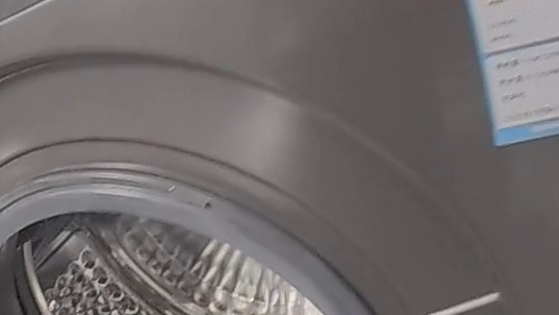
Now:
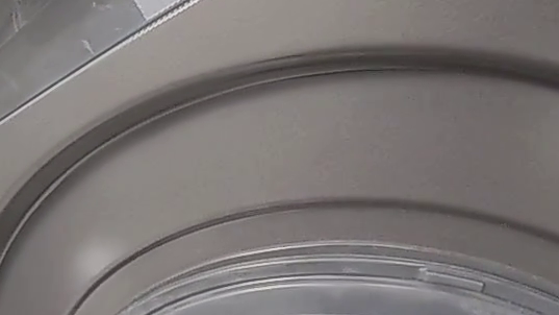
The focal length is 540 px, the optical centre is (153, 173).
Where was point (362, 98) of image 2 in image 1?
[134, 79]
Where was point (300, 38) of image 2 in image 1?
[94, 39]
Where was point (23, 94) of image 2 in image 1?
out of view
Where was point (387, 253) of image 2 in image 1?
[155, 177]
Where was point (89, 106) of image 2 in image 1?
out of view
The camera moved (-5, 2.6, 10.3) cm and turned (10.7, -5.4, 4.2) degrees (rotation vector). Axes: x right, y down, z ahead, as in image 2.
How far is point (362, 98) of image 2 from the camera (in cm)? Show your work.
In image 1: (134, 79)
Lens distortion: too large to triangulate
Depth: about 15.9 cm
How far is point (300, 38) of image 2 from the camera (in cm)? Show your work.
In image 1: (94, 39)
Lens distortion: small
Without the rotation = (94, 39) rotated by (-10.7, 5.4, -4.2) degrees = (140, 146)
Disparity in x = 140 - 300 = -160 px
Pixels from centre = 140 - 153 = -13 px
Depth = (focal length * move right - pixels from centre * move ahead) / disparity = (540 * (-5) - (-13) * 10.3) / (-160) = (-2700 - (-133.9)) / (-160) = -2566.1 / (-160) = 16.0 cm
